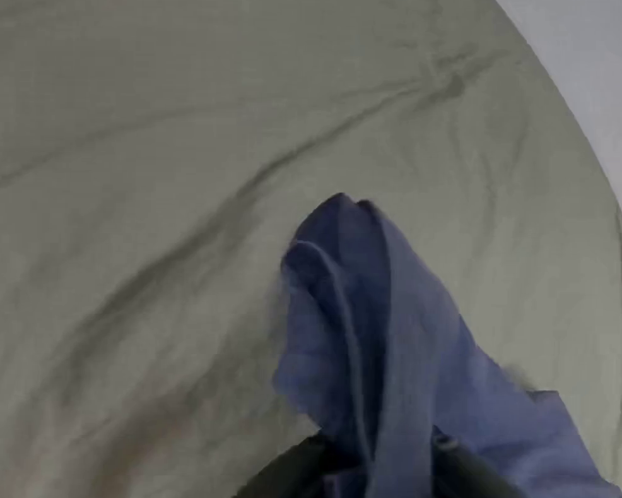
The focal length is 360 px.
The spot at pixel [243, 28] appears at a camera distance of 16.4 cm.
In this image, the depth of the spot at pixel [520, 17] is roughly 73.4 cm.
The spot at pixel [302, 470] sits 7.4 cm from the camera.
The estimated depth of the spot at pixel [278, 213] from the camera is 13.9 cm.
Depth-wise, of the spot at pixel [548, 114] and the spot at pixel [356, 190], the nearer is the spot at pixel [356, 190].
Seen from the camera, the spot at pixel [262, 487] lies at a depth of 6.9 cm.
